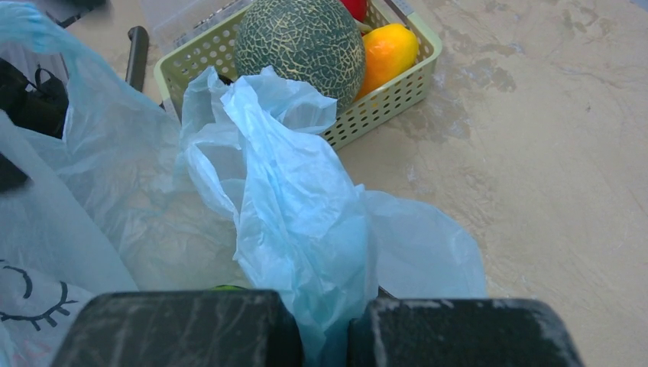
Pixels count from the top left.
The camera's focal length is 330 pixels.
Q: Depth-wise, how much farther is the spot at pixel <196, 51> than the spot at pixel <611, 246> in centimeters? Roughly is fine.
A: Around 11 centimeters, I think.
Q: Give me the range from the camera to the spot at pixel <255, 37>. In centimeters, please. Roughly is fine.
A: The spot at pixel <255, 37> sits about 25 centimeters away.
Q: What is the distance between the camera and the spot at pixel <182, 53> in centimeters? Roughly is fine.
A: It's 42 centimeters away.
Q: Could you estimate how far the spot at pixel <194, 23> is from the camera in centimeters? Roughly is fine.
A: The camera is 54 centimeters from the spot at pixel <194, 23>.
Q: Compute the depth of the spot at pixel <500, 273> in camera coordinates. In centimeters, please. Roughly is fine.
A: 33 centimeters or so.
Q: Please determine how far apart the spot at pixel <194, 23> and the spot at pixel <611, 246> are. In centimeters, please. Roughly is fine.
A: ~63 centimeters
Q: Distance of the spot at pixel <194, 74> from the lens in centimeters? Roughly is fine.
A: That's 45 centimeters.
